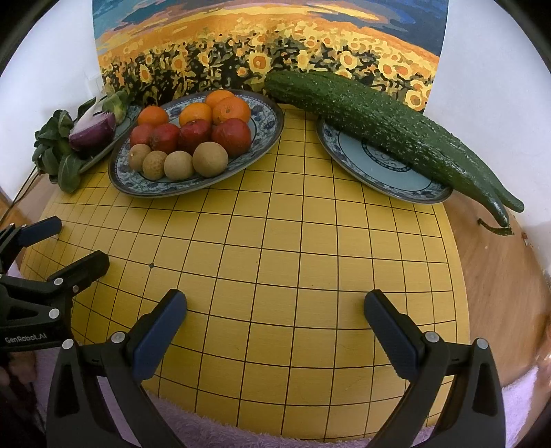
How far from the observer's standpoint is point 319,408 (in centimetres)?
8.0

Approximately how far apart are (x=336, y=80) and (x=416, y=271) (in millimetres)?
186

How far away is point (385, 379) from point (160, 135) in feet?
0.769

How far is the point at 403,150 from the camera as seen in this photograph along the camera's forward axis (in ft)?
0.464

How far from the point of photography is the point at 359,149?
0.571 feet

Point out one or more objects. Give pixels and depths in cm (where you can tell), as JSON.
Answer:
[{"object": "pale lilac towel", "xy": [207, 433]}, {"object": "yellow grid board", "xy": [276, 248], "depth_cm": 12.9}, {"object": "sunflower painting", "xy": [269, 52], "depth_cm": 18.0}, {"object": "long bumpy green gourd", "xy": [379, 117], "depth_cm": 13.6}]

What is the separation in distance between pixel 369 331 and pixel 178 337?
10.7 centimetres

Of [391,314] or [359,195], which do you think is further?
[359,195]

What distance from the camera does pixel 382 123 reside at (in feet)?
0.446

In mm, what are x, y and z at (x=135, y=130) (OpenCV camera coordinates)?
(-133, -94, 149)

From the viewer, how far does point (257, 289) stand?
11.5 centimetres

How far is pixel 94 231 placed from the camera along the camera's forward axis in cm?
13.3

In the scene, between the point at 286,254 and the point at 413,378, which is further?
the point at 286,254

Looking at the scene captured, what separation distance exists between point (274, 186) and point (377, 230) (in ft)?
0.264

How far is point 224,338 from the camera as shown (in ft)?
0.328

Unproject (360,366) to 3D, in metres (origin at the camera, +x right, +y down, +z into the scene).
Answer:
(0.046, 0.074, 0.091)

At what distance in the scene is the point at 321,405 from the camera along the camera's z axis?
0.264 feet
